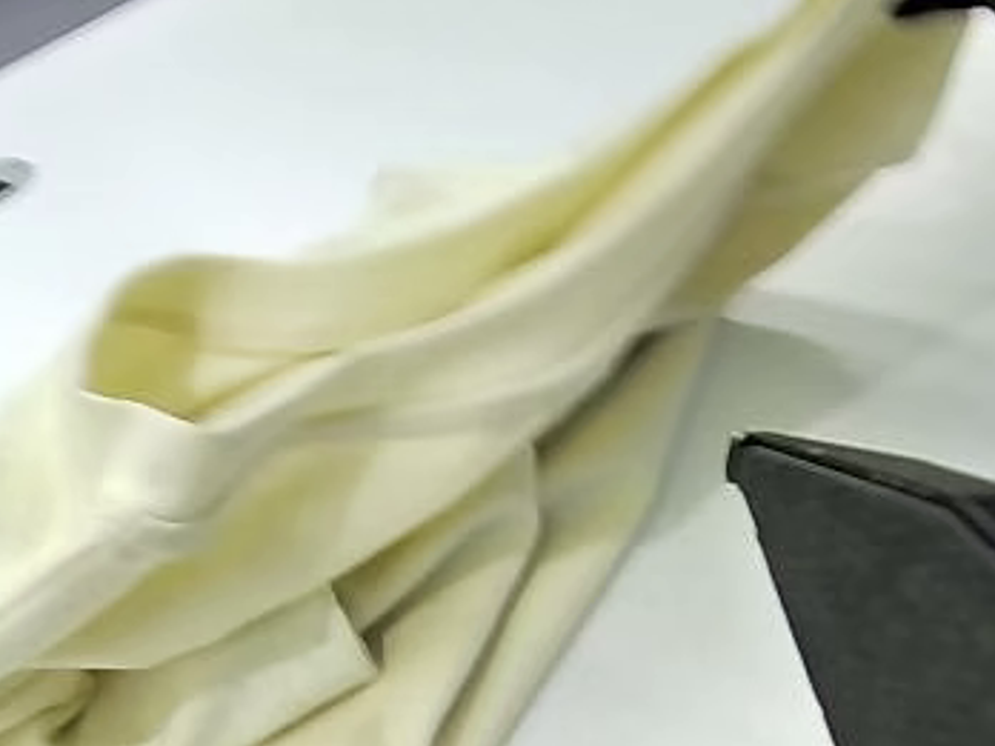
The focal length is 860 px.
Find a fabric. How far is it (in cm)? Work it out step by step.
Position in the image: (253, 581)
Edge pixels: (192, 257), (621, 551)
Apparent size = sqrt((621 - 192)^2 + (551 - 257)^2) = 520 px
True size ≈ 12.0 cm
Distance = focal length * true size / apparent size = 860 * 12.0 / 520 = 19.8 cm
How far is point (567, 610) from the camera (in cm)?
19.9
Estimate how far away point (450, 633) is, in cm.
19.8
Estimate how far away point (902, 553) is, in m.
0.070
